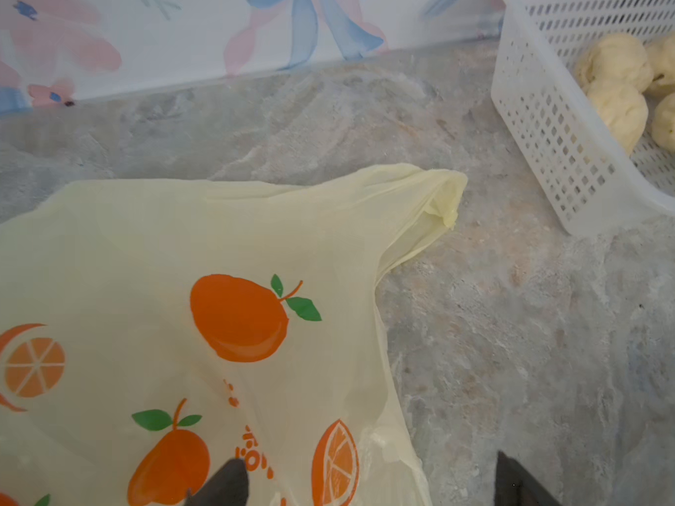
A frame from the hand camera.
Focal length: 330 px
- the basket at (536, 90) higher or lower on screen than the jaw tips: higher
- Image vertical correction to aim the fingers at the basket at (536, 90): up
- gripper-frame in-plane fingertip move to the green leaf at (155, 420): left 137 mm; down 78 mm
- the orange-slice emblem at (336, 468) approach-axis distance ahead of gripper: 78 mm
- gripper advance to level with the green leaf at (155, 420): 87 mm
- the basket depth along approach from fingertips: 283 mm
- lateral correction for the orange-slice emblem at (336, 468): left
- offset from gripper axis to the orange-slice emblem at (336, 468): left 24 mm; down 107 mm
